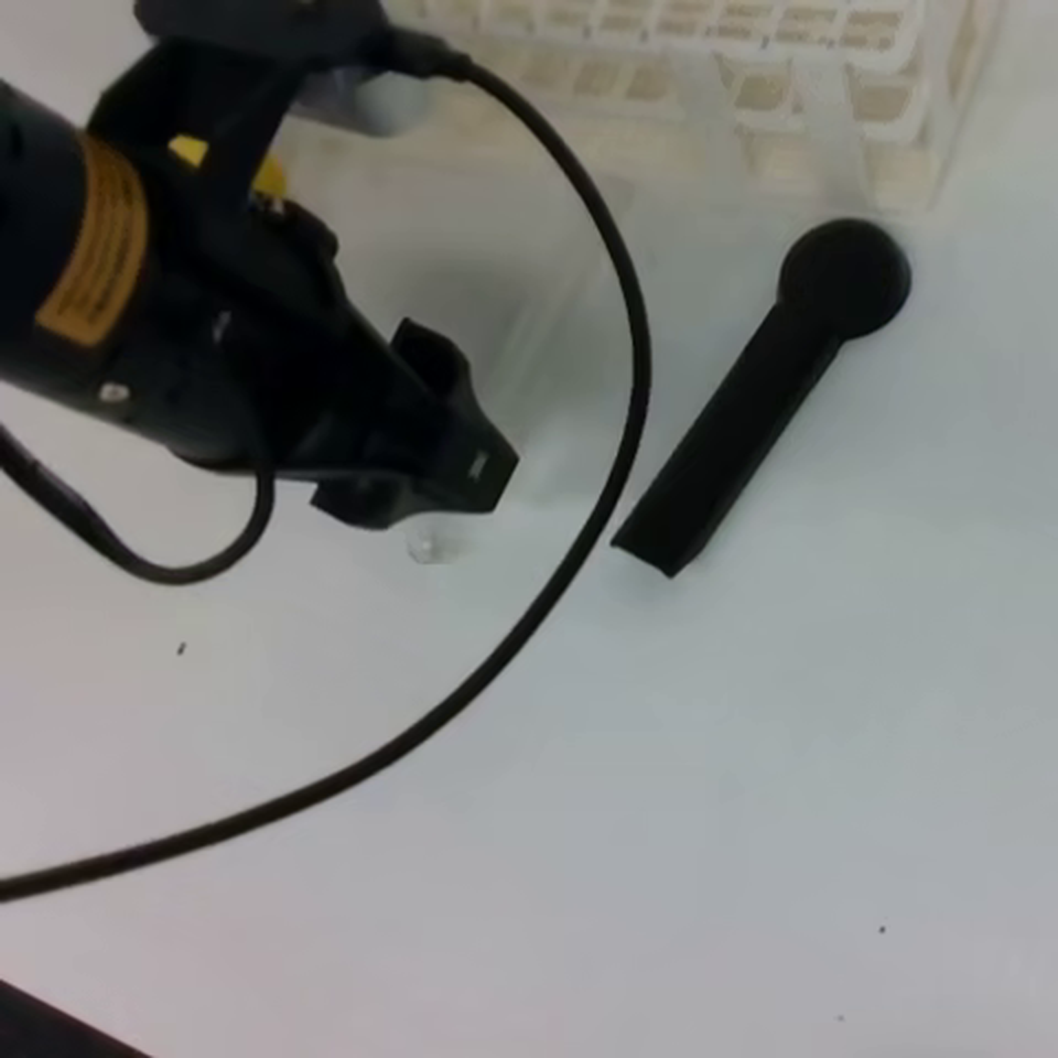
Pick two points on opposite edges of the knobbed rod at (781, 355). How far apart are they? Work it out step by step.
True span ~ 13.7 cm
Edge pixels: (623, 548), (884, 231)
Span in pixels = sqrt((884 - 623)**2 + (548 - 231)**2) = 411 px
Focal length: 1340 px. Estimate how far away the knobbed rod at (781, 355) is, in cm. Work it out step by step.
Distance from the camera = focal length * true span / span in pixels = 1340 * 13.7 / 411 = 44.7 cm
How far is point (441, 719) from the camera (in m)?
0.40
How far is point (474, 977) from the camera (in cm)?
38.9
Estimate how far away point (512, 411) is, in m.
0.46
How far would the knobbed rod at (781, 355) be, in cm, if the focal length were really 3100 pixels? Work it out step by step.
Distance from the camera = focal length * true span / span in pixels = 3100 * 13.7 / 411 = 103.3 cm
